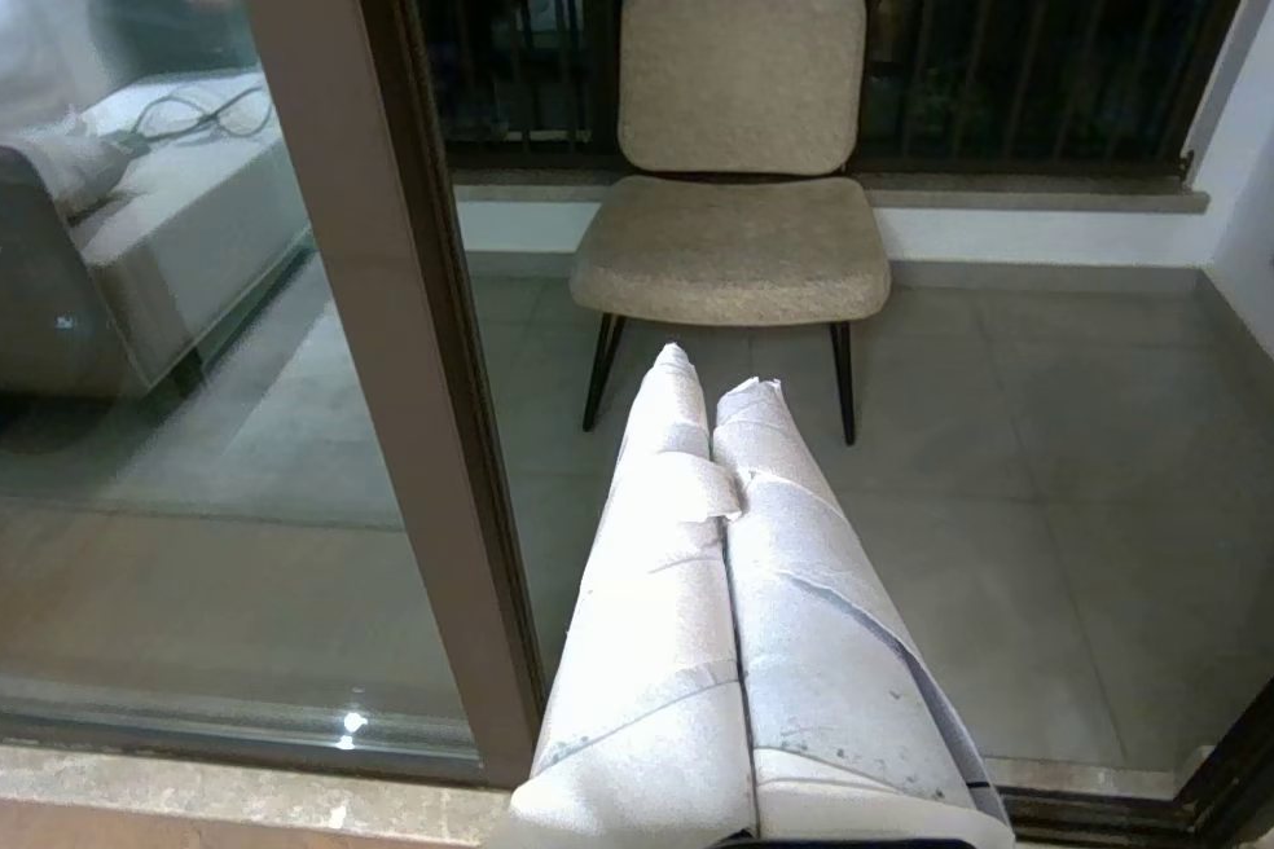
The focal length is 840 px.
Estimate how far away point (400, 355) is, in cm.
72.2
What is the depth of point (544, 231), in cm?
242.5
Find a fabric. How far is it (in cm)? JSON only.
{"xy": [701, 254], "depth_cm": 174.7}
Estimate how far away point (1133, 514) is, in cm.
167.3
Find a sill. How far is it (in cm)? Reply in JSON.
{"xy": [913, 192], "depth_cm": 218.9}
